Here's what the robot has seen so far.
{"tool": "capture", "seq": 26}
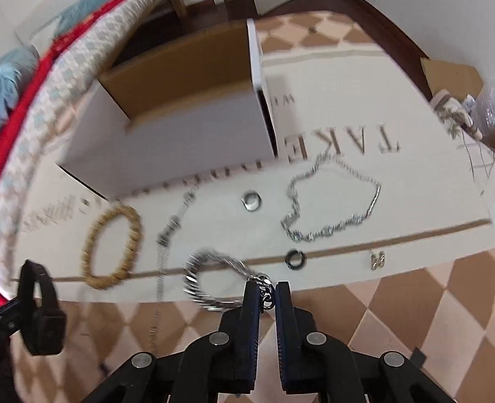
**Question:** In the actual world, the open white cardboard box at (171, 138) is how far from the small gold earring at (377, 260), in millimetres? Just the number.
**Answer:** 165

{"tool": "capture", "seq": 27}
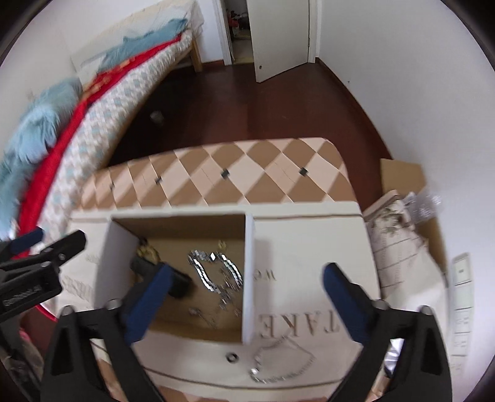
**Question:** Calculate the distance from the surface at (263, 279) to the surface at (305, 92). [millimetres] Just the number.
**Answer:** 1401

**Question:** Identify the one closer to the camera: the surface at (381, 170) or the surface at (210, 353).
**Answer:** surface at (210, 353)

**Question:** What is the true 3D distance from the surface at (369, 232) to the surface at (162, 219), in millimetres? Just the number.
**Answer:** 579

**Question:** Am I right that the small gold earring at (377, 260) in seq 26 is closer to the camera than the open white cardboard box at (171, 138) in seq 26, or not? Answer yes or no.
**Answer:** Yes.

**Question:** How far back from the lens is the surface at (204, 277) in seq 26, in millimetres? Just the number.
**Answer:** 172

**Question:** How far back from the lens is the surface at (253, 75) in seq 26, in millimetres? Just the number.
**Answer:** 146

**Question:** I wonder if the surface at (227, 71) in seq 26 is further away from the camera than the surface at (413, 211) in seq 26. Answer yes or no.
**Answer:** Yes.

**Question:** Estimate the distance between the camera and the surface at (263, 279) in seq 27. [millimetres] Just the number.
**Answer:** 218

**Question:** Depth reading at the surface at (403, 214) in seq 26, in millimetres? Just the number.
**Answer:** 156

